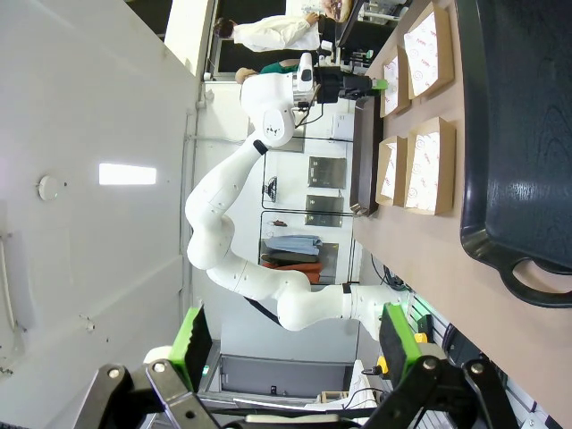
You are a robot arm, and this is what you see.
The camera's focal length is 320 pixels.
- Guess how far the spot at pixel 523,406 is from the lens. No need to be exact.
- 1 ft
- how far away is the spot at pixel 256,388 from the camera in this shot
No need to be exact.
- 14 ft
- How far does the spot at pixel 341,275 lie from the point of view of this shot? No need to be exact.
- 14 ft
